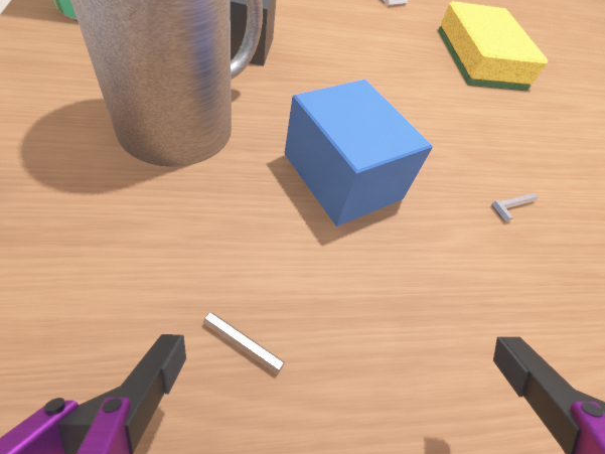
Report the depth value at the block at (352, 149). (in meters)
0.188 m

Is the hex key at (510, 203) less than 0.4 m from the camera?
yes

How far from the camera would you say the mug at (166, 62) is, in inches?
6.8 in

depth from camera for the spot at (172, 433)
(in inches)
5.8 in

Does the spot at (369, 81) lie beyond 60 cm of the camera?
no

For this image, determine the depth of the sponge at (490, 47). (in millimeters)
315 mm

